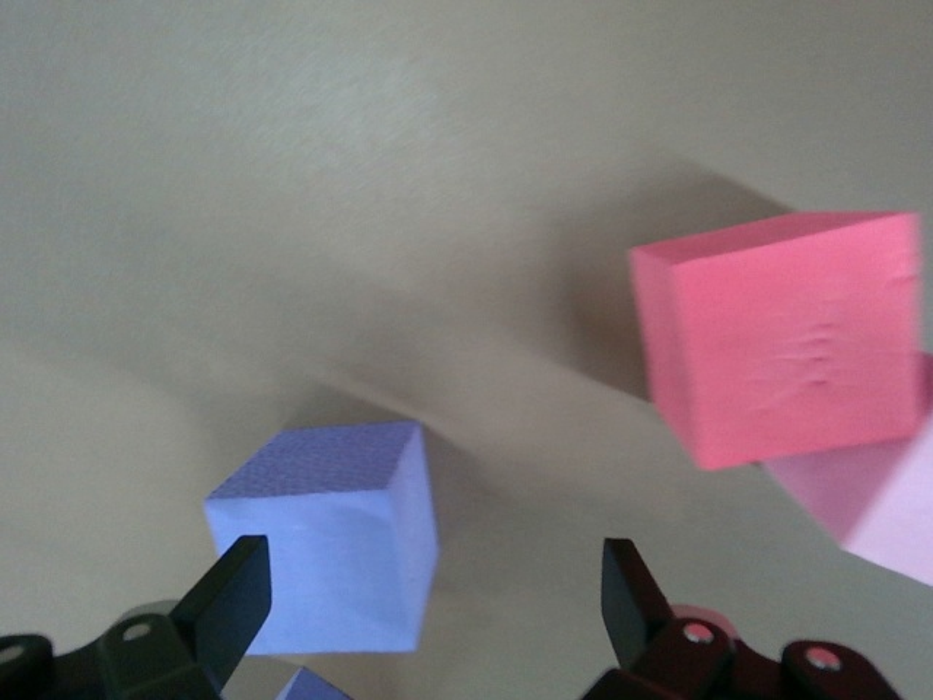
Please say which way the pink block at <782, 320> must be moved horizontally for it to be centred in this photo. left
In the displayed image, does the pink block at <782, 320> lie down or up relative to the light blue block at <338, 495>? up
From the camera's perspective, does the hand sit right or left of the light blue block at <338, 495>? right
